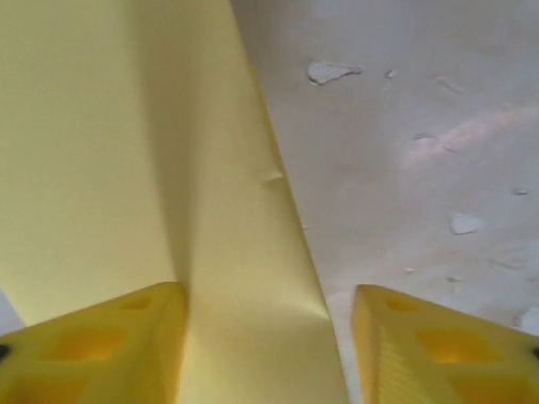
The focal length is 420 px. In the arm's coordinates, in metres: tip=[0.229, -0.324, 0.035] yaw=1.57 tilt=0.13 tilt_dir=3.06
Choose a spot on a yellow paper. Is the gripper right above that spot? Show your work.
Yellow paper: pixel (80, 105)
Going straight down, the gripper lands at: (269, 289)
Gap right in the picture ~ -0.043 m
Gap up in the picture ~ 0.042 m
Picture right, in the arm's axes = (cos(yaw), sin(yaw)) = (cos(1.57), sin(1.57)) = (0.001, 1.000)
Picture up, in the arm's axes = (-sin(yaw), cos(yaw)) = (-1.000, 0.001)
Move = gap right * picture right + gap up * picture up = -0.043 * (0.001, 1.000) + 0.042 * (-1.000, 0.001) = (-0.042, -0.043) m
New position = tip + move = (0.229, -0.324) + (-0.042, -0.043) = (0.187, -0.367) m
Length of the move = sqrt((-0.042)**2 + (-0.043)**2) = 0.060 m
Lined up (within 0.02 m)? 0.060 >= 0.02, so no
